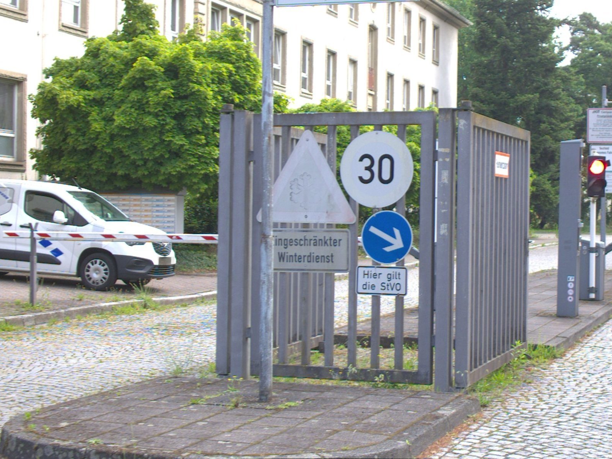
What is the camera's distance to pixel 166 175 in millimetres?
26711

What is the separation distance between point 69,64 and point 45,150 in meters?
2.04

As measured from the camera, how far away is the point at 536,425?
9.09 m

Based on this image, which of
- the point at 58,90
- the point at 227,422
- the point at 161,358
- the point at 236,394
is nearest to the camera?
the point at 227,422

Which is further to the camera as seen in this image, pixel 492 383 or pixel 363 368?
pixel 363 368

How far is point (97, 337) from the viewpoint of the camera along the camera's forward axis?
1566cm

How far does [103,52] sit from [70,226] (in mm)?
12287

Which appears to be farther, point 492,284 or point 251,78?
point 251,78

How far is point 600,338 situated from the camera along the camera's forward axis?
49.1 ft

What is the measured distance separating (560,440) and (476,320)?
1.64 meters

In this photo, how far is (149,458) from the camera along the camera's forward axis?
6.97 meters

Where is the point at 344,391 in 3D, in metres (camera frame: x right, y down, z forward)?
(0.29, 1.20, 9.77)

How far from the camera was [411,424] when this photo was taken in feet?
26.8

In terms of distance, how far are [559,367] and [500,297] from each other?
178 centimetres

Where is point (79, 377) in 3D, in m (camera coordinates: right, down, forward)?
(-1.99, 1.29, 11.56)

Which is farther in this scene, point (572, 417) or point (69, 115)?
point (69, 115)

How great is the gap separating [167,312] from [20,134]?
11912mm

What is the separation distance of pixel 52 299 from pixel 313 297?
25.5 feet

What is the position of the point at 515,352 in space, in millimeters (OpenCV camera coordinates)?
(1845, 1071, 11514)

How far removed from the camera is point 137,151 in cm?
2620

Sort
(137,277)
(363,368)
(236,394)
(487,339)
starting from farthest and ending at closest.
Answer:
(137,277), (363,368), (487,339), (236,394)

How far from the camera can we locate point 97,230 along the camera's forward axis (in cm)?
2227

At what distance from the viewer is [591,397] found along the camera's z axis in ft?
34.4
